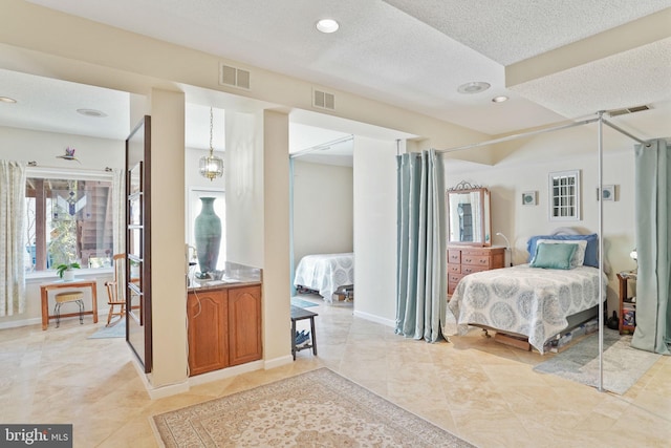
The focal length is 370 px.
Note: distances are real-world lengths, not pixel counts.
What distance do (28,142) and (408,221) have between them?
5165 mm

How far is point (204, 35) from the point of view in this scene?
2.55 meters

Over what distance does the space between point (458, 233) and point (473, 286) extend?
2.45 metres

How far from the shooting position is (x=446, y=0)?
1.85 m

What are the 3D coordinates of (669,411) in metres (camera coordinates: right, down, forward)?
(2.30, 1.29, 2.53)

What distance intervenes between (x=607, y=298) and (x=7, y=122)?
312 inches

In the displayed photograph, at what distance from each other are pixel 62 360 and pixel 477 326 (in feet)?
14.1

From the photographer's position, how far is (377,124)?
393cm

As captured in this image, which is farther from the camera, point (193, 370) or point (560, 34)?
point (193, 370)

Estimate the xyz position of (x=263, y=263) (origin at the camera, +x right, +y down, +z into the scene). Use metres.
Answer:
(-0.66, 0.37, 3.37)

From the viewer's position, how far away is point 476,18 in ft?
6.63

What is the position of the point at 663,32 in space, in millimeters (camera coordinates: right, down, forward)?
(1814, -1062, 2027)

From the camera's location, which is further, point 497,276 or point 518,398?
point 497,276

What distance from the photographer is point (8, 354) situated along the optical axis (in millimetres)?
3795

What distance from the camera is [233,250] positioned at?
156 inches

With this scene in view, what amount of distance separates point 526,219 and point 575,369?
2.82m

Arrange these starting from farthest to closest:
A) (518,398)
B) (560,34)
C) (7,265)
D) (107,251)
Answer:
(107,251)
(7,265)
(518,398)
(560,34)

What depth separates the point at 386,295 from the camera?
485 centimetres

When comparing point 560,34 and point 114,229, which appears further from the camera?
point 114,229

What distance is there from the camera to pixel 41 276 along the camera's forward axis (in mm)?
5129

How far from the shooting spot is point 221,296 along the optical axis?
10.4 ft

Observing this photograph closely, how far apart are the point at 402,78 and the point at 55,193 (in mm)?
5177

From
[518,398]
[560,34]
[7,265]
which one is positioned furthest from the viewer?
[7,265]
